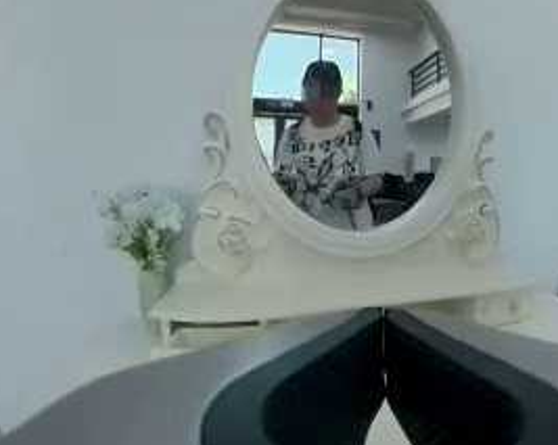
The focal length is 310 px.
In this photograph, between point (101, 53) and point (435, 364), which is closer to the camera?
point (435, 364)

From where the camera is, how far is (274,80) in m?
0.60

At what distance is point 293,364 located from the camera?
81 mm

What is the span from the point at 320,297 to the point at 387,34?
57.9 cm

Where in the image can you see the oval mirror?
(354, 113)

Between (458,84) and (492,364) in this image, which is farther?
(458,84)

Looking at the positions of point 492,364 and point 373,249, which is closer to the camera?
point 492,364

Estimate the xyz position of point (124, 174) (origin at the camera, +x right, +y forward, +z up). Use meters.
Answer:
(-0.314, 0.645, 0.086)

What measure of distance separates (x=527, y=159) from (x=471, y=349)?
839mm

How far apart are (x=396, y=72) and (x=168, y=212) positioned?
54.1 cm

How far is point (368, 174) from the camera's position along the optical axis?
0.64m

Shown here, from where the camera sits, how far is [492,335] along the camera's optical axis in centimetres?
7.8

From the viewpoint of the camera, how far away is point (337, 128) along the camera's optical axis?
0.63 metres

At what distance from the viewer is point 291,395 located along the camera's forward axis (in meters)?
0.08

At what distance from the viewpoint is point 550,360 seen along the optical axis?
59 millimetres

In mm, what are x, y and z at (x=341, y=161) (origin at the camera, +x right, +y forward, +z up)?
(126, 639, 124)

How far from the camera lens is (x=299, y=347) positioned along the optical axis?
3.56 inches

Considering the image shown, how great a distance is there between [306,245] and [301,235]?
0.02 metres
